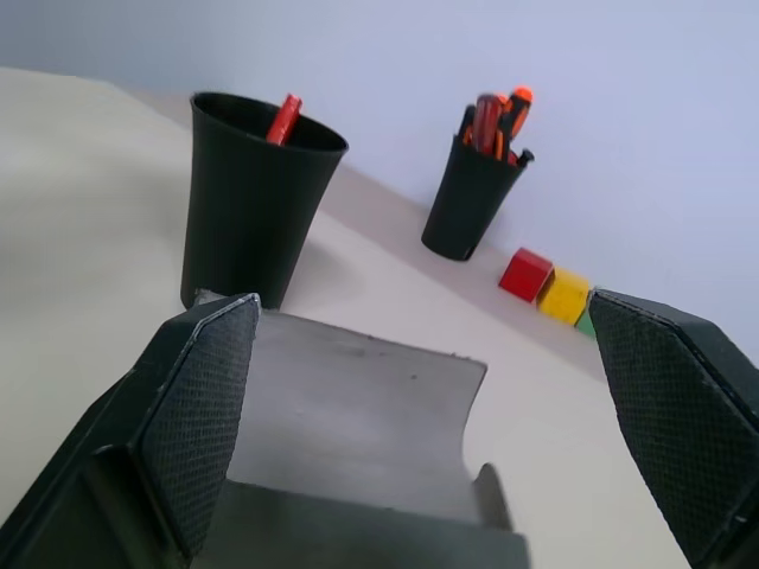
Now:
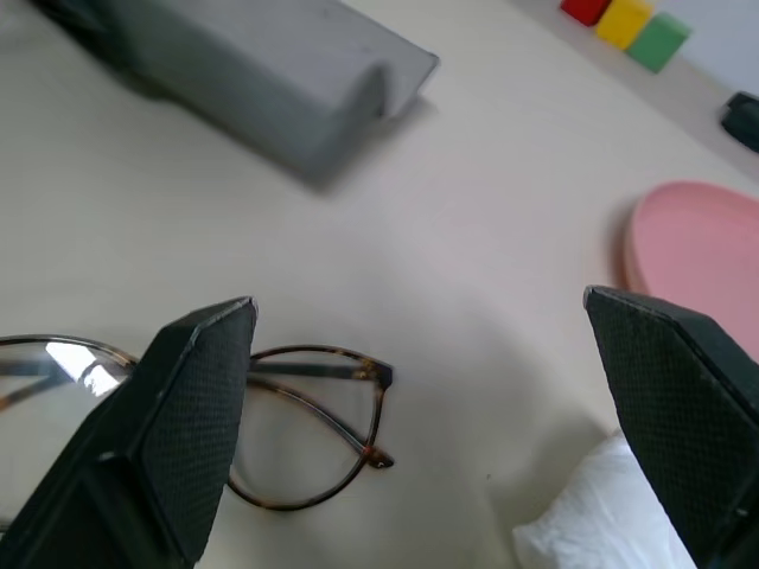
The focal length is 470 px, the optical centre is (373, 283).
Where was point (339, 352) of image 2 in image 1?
out of view
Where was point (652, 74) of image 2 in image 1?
hidden
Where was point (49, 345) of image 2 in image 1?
out of view
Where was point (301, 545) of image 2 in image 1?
out of view
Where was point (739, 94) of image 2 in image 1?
hidden
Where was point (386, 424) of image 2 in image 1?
out of view
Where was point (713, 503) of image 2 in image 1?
on the gripper
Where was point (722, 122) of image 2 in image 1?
hidden
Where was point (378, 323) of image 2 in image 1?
out of view
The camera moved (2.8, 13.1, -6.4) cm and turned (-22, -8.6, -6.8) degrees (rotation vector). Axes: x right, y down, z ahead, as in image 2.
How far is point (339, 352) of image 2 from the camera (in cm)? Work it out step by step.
Same point in image 1: out of view, so can't triangulate
Depth ~ 16.9 cm
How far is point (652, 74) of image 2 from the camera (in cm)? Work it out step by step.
Same point in image 1: hidden, so can't triangulate
Depth ~ 49.4 cm
